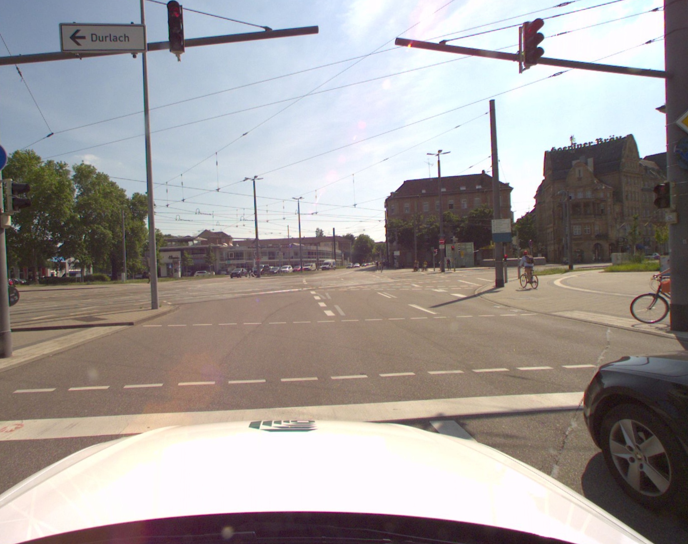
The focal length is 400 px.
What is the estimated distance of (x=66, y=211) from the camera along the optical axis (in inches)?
2030

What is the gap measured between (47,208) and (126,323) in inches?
2085

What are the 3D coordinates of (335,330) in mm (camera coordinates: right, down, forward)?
(-288, 1397, 9864)

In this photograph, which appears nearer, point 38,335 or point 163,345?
point 163,345

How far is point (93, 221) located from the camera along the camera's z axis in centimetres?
6622

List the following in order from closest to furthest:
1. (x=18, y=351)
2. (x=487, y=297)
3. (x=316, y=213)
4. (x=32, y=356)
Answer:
(x=32, y=356) → (x=18, y=351) → (x=487, y=297) → (x=316, y=213)

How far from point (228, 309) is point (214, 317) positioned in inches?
101

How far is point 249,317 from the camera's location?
12.4 metres

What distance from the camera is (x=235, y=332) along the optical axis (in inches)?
367

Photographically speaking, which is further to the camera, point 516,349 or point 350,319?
point 350,319

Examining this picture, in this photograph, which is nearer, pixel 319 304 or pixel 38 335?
pixel 38 335

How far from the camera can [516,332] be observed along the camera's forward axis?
9869 millimetres

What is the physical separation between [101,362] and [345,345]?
439cm

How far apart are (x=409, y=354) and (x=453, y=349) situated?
3.60 feet

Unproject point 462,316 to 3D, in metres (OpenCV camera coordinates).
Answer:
(3.35, 1.28, 12.74)

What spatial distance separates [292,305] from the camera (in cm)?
1604

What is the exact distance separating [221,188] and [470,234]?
69.2m

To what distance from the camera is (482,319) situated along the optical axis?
12061mm

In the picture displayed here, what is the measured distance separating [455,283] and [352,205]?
28.9ft

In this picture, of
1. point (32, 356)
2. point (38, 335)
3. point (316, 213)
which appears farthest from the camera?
point (316, 213)

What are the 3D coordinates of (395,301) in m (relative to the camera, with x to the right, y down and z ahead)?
(2.03, 1.21, 17.72)

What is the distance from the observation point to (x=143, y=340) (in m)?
8.22

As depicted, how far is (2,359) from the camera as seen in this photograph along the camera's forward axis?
6213 millimetres
